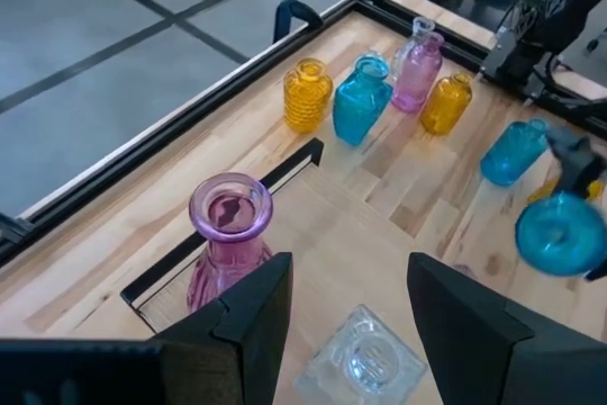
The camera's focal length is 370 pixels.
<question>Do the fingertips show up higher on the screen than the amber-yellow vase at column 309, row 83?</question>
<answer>no</answer>
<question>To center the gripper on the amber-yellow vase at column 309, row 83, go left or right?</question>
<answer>left</answer>
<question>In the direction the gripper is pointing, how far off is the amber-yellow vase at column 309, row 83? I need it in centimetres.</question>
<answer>44.5cm</answer>
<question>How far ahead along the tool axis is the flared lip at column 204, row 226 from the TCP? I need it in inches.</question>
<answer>1.5in</answer>
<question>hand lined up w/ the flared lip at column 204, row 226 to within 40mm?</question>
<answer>no</answer>
